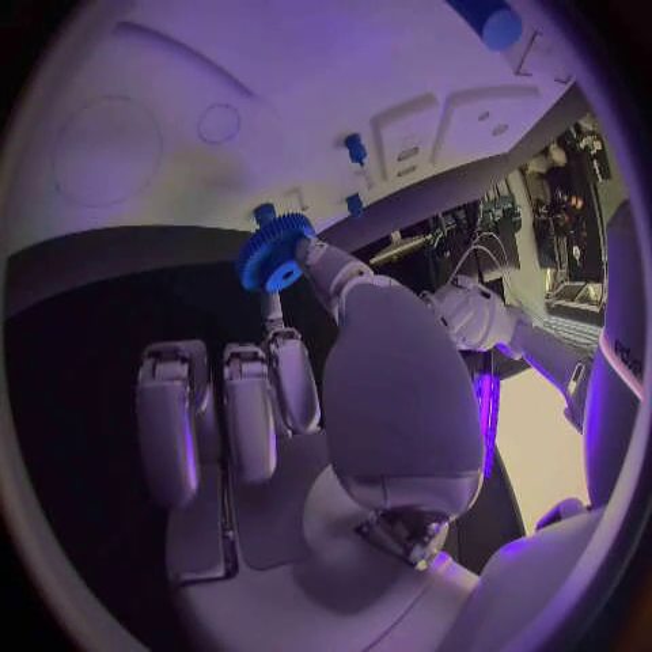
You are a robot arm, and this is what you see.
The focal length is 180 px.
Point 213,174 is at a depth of 9.7 centimeters.
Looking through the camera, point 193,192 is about 10.0 centimeters away.
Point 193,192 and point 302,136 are 8.3 centimeters apart.
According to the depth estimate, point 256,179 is 12.4 centimeters from the camera.
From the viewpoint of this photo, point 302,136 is 10.0 centimeters away.
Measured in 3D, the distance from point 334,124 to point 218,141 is 7.7 centimeters.
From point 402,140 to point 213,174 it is 15.4 centimeters.
